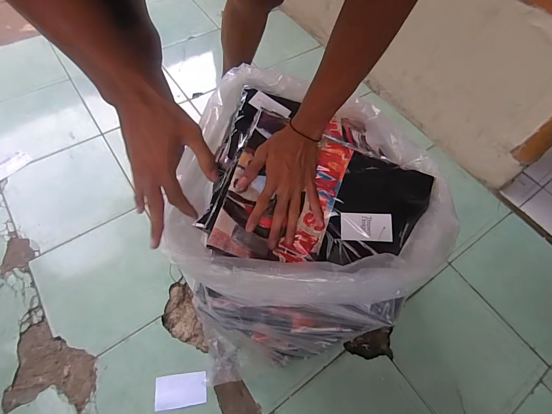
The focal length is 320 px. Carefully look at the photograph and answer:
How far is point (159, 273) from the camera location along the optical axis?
0.81 m

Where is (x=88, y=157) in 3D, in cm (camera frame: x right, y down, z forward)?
(-56.7, -15.0, 95.3)

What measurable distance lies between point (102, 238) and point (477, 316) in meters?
0.99

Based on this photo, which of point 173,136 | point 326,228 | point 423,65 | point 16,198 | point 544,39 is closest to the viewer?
point 173,136

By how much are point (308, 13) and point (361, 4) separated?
1091 mm

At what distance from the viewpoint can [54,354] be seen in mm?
708

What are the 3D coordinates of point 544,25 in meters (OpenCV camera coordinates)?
(0.604, -0.408, 0.728)

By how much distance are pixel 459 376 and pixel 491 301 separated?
9.26 inches

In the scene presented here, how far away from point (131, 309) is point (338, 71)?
698mm

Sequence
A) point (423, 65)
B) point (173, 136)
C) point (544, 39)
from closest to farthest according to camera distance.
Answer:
point (173, 136) → point (544, 39) → point (423, 65)

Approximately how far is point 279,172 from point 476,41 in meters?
0.75

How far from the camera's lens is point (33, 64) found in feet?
3.55

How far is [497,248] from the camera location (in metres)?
0.95

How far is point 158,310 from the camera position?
0.77 metres

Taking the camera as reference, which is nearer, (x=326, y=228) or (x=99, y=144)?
(x=326, y=228)

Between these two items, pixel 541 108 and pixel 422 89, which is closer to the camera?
pixel 541 108

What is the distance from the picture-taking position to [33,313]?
74.0 cm

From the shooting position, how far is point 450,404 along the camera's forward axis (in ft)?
2.35

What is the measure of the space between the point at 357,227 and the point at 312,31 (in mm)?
1121

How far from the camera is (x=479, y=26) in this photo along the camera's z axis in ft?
2.78

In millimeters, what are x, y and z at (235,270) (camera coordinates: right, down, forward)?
(-53, 84, 422)

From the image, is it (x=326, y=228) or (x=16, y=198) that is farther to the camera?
(x=16, y=198)

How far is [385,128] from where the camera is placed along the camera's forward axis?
627 mm
